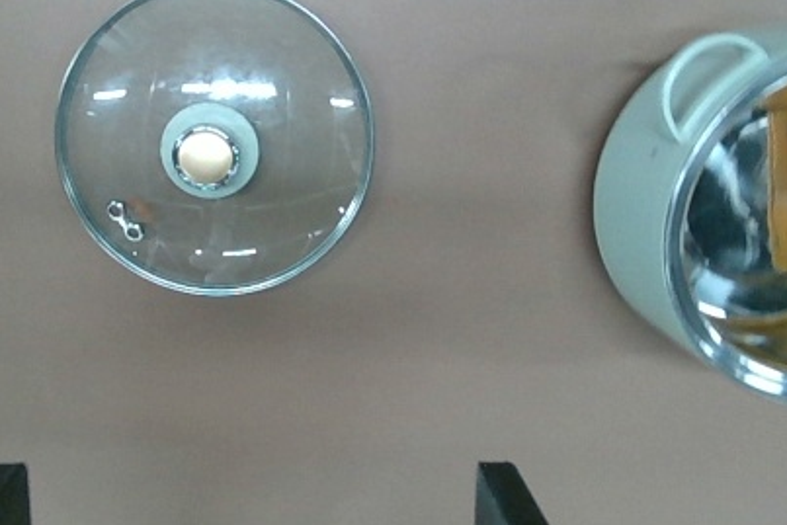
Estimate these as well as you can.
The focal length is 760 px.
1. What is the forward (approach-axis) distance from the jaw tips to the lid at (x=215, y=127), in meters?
~0.375 meters
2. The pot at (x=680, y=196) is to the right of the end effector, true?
yes
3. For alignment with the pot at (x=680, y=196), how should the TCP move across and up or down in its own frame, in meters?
0.238 meters right / 0.035 meters up
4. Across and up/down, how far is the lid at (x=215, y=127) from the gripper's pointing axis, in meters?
0.051 meters left / 0.076 meters up
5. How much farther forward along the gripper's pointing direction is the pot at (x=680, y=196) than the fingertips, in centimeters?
~29.6 centimeters
